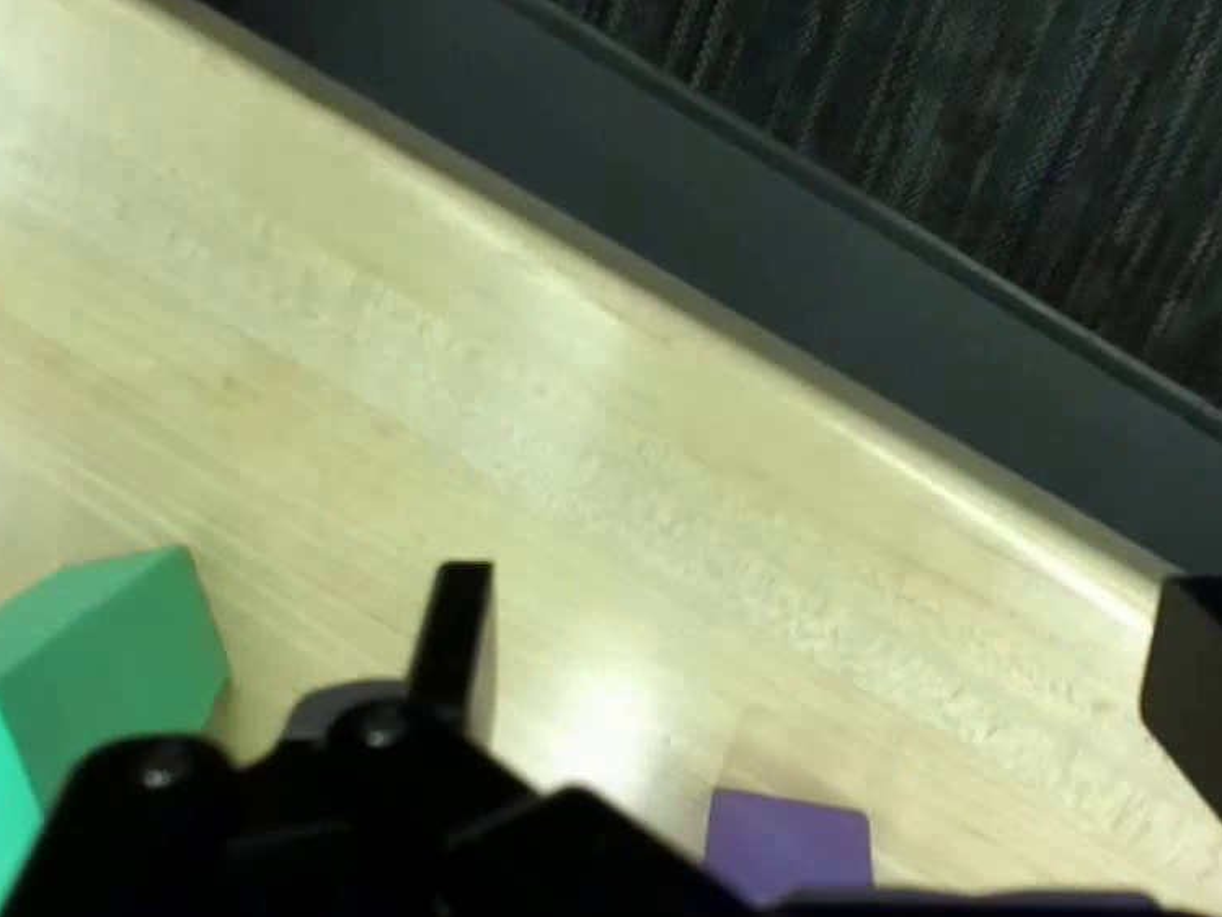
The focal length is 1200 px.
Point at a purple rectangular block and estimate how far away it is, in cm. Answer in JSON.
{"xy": [790, 846], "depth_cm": 28.0}
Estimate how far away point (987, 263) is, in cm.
124.0
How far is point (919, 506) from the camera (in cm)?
26.2
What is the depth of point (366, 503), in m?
0.28
